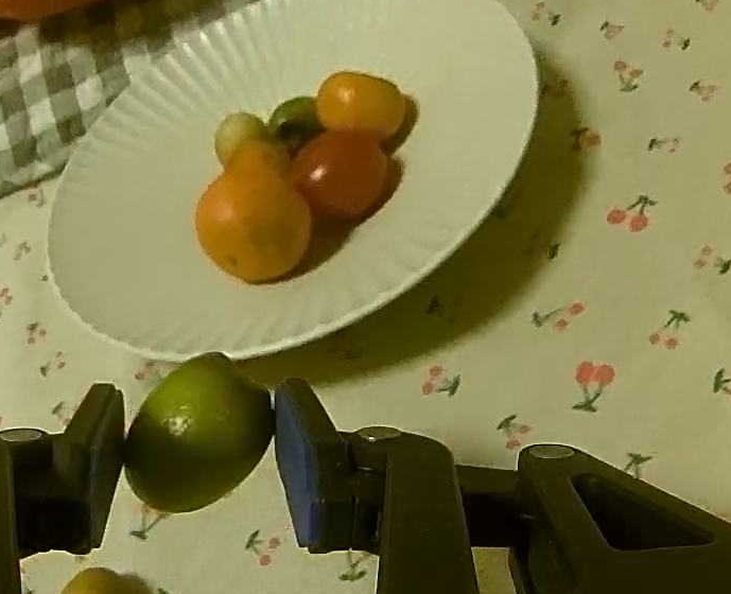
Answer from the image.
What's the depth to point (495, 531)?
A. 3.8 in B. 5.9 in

A. 3.8 in

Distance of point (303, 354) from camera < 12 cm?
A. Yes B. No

B. No

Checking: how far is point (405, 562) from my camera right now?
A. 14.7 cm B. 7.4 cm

B. 7.4 cm

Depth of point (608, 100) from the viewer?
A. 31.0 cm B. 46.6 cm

A. 31.0 cm

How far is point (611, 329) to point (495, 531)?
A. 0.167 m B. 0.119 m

A. 0.167 m

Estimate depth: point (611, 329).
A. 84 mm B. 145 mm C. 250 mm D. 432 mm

C. 250 mm

